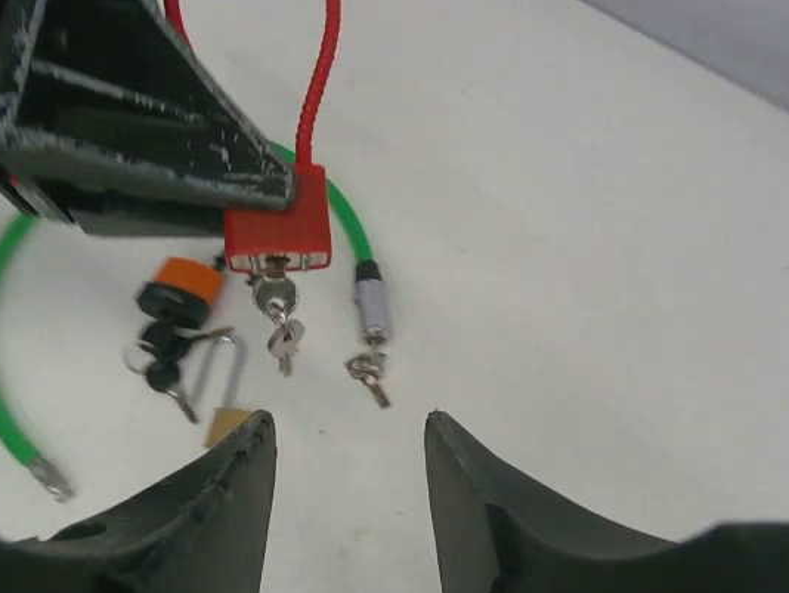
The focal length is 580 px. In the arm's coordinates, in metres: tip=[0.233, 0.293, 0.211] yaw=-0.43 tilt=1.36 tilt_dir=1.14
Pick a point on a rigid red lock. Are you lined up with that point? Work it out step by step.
Rigid red lock: pixel (293, 234)
Where the gripper would land if it went straight down: (354, 548)
Offset right in the image ≈ -0.018 m
Offset up in the image ≈ 0.062 m
Image right, in the arm's axes = (cos(yaw), sin(yaw)) = (cos(-0.43), sin(-0.43)) = (0.909, -0.417)
Image up, in the arm's axes = (-sin(yaw), cos(yaw)) = (0.417, 0.909)
Move = offset right × image right + offset up × image up = -0.018 × (0.909, -0.417) + 0.062 × (0.417, 0.909) = (0.009, 0.064) m
Goal = tip + move = (0.233, 0.293) + (0.009, 0.064) = (0.242, 0.357) m
Distance to move = √(0.009² + 0.064²) = 0.065 m
Lined up (within 0.02 m)? 0.065 ≥ 0.02, so no
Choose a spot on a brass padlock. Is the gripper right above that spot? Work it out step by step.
Brass padlock: pixel (228, 414)
Where the gripper would land if it went straight down: (354, 548)
Offset right in the image ≈ -0.078 m
Offset up in the image ≈ 0.076 m
Image right, in the arm's axes = (cos(yaw), sin(yaw)) = (cos(-0.43), sin(-0.43)) = (0.909, -0.417)
Image up, in the arm's axes = (-sin(yaw), cos(yaw)) = (0.417, 0.909)
Move = offset right × image right + offset up × image up = -0.078 × (0.909, -0.417) + 0.076 × (0.417, 0.909) = (-0.039, 0.102) m
Goal = tip + move = (0.233, 0.293) + (-0.039, 0.102) = (0.194, 0.395) m
Distance to move = √((-0.039)² + 0.102²) = 0.109 m
Lined up (within 0.02 m)? 0.109 ≥ 0.02, so no
